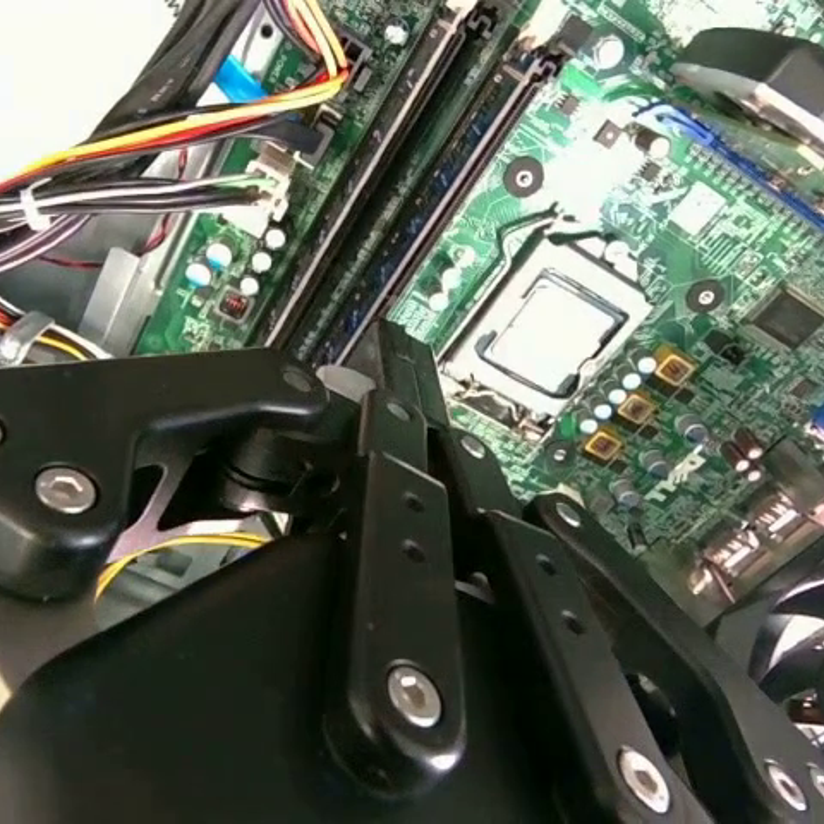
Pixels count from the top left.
Facing the same way as the lens, would the CPU socket be off to your right or left? Answer: Right
Mirror this picture across its vertical midline: is the CPU socket now right or left of centre? Answer: Left
